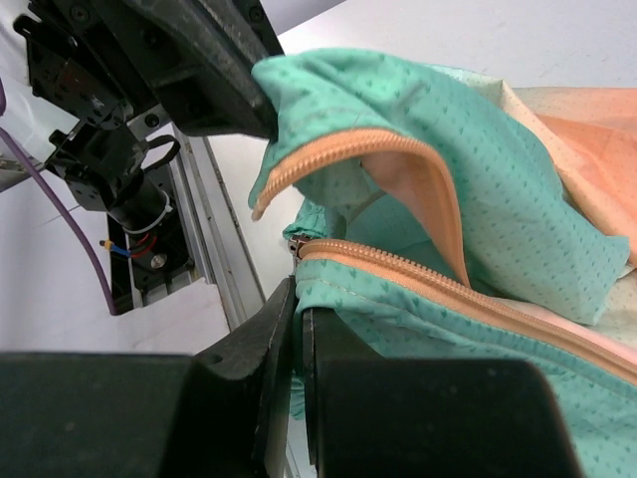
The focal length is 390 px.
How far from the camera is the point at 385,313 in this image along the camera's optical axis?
11.2 centimetres

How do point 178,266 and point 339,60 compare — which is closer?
point 339,60

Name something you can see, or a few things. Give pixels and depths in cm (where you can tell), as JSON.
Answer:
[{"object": "jacket", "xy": [478, 188]}, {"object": "white worktop", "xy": [448, 36], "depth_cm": 52.0}, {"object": "orange zipper", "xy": [418, 275], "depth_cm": 11.5}]

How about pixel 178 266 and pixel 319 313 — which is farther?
pixel 178 266

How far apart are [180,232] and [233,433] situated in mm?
430

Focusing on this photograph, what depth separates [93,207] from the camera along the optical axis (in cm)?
40.7

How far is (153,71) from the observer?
0.519 feet

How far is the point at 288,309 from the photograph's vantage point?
0.109 meters

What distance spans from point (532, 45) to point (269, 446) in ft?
1.801

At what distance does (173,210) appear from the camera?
18.48 inches

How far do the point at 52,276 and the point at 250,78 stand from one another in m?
0.500

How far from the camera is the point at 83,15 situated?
0.520 feet

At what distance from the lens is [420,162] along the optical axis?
0.396 ft

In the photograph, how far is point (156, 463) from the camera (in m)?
0.028

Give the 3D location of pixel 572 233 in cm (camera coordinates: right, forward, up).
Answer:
(11.0, 16.7, 0.5)

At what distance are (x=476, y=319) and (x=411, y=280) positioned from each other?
29 mm

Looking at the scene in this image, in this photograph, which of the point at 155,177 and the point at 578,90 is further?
the point at 155,177

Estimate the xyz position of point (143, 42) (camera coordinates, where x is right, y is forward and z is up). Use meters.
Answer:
(-0.069, 0.153, 0.080)
